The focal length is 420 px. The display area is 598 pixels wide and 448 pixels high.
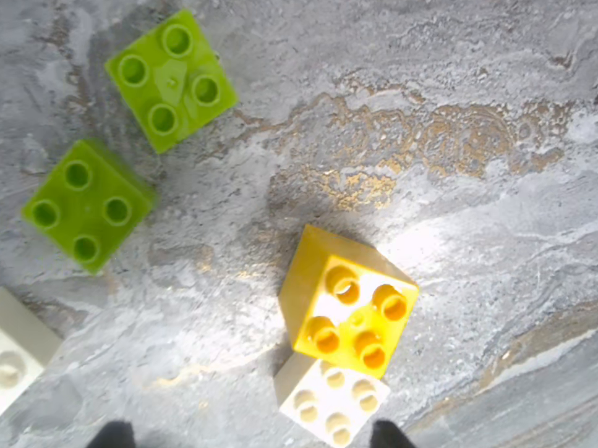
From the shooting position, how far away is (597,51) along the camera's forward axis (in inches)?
6.60

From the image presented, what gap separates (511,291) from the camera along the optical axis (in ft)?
0.608

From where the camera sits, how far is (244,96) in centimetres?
15.1

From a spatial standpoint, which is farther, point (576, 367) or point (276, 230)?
point (576, 367)

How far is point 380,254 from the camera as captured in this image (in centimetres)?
16.8

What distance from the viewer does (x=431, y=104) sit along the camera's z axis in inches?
6.37

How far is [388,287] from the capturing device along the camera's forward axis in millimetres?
133

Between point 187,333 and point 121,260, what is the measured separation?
0.126ft

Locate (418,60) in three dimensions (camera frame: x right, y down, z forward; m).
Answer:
(0.042, -0.056, 0.157)

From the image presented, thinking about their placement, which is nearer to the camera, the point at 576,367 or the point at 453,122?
the point at 453,122

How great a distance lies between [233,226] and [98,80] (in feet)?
0.228

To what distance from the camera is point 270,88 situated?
0.151 meters

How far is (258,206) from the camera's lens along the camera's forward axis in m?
0.160

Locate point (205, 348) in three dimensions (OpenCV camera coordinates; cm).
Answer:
(-3.9, 4.8, 17.0)

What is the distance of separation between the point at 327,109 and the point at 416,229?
0.057m

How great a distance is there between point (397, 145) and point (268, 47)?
2.33 inches

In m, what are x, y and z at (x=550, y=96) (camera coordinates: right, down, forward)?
(0.094, -0.045, 0.168)

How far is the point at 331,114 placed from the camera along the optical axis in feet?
0.515

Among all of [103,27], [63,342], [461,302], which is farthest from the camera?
[461,302]

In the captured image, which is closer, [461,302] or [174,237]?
[174,237]

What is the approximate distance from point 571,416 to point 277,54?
197mm

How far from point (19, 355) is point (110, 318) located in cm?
3.3

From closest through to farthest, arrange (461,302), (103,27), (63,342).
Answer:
(103,27)
(63,342)
(461,302)
